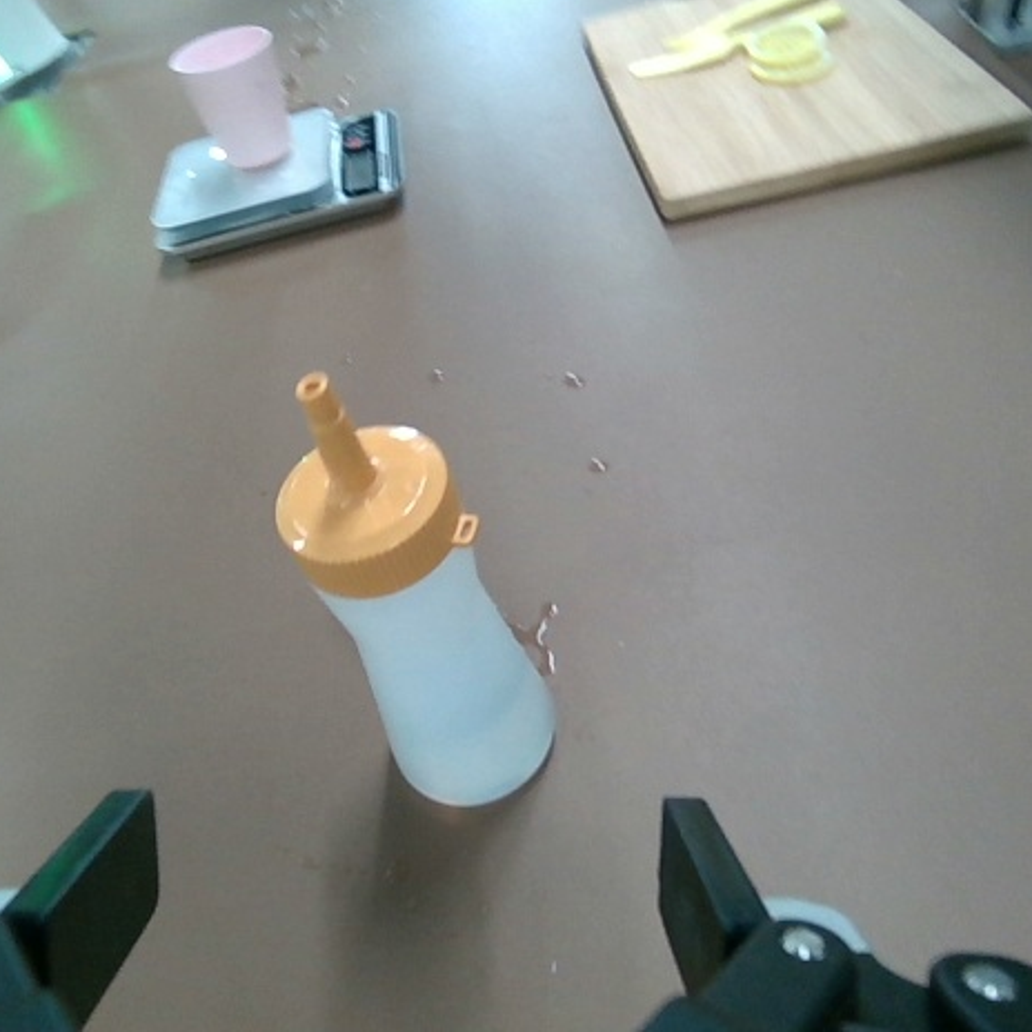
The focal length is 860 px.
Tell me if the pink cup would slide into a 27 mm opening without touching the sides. no
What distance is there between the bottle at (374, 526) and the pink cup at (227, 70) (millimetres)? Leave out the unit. 512
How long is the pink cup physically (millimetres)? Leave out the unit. 106
